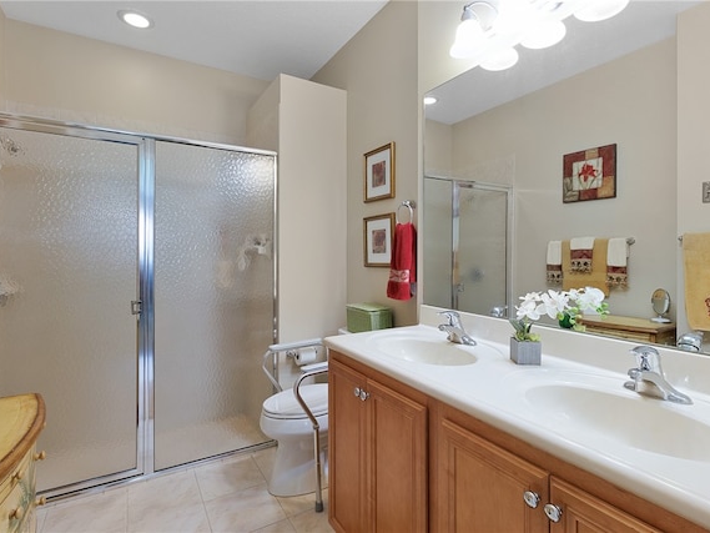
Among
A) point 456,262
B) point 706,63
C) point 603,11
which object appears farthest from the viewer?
point 456,262

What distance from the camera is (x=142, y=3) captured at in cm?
205

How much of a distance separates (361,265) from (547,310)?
132 cm

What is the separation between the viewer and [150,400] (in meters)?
2.04

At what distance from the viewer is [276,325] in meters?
2.30

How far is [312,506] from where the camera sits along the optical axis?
174 centimetres

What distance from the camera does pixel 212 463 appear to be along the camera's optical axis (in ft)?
6.98

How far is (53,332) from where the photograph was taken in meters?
1.86

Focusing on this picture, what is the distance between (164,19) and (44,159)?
1.11 meters

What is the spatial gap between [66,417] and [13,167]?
1.29m

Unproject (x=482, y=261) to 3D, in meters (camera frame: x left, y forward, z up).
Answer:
(-0.54, 1.53, 0.02)

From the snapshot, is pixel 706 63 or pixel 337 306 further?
pixel 337 306

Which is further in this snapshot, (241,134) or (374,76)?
(241,134)

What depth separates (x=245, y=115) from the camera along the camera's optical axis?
2863mm

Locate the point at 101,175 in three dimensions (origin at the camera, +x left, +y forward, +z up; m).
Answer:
(1.33, 1.90, 0.48)

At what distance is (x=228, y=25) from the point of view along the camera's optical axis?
224 cm

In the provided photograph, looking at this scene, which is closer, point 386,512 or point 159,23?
point 386,512

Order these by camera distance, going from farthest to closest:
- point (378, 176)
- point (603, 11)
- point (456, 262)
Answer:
point (378, 176) → point (456, 262) → point (603, 11)

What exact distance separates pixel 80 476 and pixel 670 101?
114 inches

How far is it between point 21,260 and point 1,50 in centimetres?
136

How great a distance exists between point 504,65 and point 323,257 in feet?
4.81

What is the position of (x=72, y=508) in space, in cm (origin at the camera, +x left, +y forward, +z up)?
(135, 173, -116)

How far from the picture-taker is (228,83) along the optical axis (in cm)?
279
